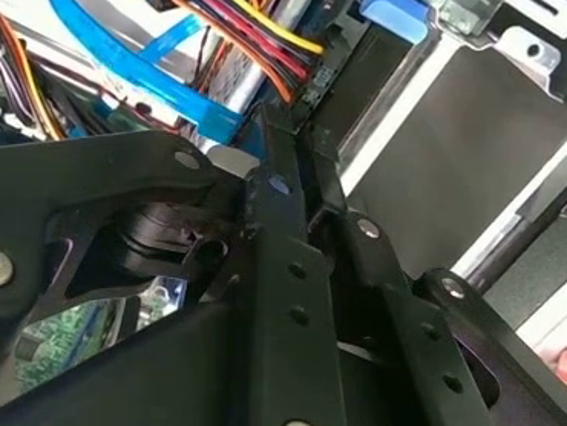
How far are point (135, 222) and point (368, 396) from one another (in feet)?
0.163

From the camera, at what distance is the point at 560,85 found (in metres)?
0.157

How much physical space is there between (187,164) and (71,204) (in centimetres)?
3.1

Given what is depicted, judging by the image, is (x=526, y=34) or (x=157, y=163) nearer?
(x=157, y=163)

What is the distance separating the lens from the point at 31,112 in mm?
261

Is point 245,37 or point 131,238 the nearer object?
point 131,238

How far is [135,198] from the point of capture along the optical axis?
10.1 centimetres

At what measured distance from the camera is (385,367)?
0.096 m

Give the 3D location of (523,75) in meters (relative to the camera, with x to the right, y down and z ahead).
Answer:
(0.086, -0.050, 0.222)

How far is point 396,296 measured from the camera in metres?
0.104

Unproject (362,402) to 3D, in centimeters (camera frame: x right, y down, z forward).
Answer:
(1.1, 2.7, 8.8)

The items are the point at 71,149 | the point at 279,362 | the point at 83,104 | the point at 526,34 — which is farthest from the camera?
the point at 83,104

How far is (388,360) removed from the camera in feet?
0.314

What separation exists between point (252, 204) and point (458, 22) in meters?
0.082

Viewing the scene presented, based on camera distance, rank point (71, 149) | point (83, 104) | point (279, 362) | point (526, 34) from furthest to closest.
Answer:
1. point (83, 104)
2. point (526, 34)
3. point (71, 149)
4. point (279, 362)

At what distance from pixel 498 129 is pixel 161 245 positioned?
155 millimetres

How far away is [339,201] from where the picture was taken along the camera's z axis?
13.8 cm

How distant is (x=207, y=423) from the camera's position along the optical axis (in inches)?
2.82

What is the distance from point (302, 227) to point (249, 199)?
1.1 cm

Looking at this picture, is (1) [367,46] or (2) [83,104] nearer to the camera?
(1) [367,46]

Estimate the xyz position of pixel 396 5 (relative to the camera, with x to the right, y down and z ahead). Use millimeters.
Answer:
(27, -50, 144)

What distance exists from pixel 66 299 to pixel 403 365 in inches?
2.18

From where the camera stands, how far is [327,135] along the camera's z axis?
16.2cm
